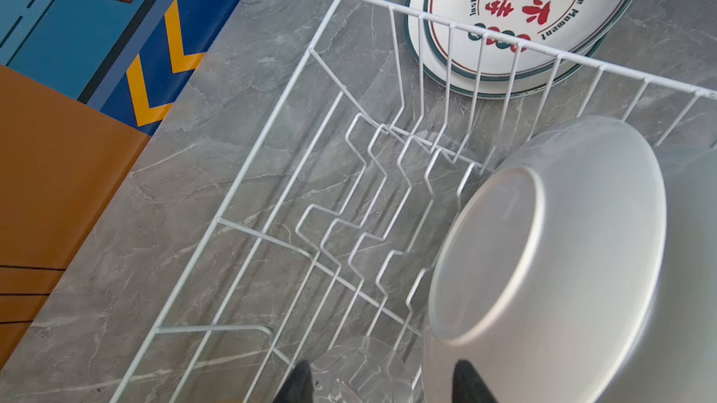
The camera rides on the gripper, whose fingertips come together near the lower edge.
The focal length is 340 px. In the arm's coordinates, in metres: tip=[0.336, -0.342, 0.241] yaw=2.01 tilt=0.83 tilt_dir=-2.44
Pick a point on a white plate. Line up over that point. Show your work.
White plate: pixel (562, 5)
Going straight down, the gripper lands at: (433, 344)
Offset right in the picture ≈ 0.127 m
Offset up in the picture ≈ 0.272 m
Picture right, in the arm's axes = (cos(yaw), sin(yaw)) = (cos(2.01), sin(2.01)) = (-0.425, 0.905)
Picture up, in the arm's axes = (-sin(yaw), cos(yaw)) = (-0.905, -0.425)
Move = offset right × picture right + offset up × picture up = 0.127 × (-0.425, 0.905) + 0.272 × (-0.905, -0.425) = (-0.300, -0.001) m
New position = tip + move = (0.336, -0.342) + (-0.300, -0.001) = (0.036, -0.343) m
Distance to move = √((-0.300)² + (-0.001)²) = 0.300 m
Lined up to begin with (within 0.02 m)? 0.300 ≥ 0.02, so no
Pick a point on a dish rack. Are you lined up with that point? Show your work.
Dish rack: pixel (372, 153)
Going straight down, the gripper lands at: (433, 344)
Offset right in the picture ≈ -0.067 m
Offset up in the picture ≈ 0.165 m
Picture right, in the arm's axes = (cos(yaw), sin(yaw)) = (cos(2.01), sin(2.01)) = (-0.425, 0.905)
Picture up, in the arm's axes = (-sin(yaw), cos(yaw)) = (-0.905, -0.425)
Move = offset right × picture right + offset up × picture up = -0.067 × (-0.425, 0.905) + 0.165 × (-0.905, -0.425) = (-0.121, -0.131) m
New position = tip + move = (0.336, -0.342) + (-0.121, -0.131) = (0.215, -0.473) m
Distance to move = √((-0.121)² + (-0.131)²) = 0.178 m
Lined up (within 0.02 m)? 0.178 ≥ 0.02, so no
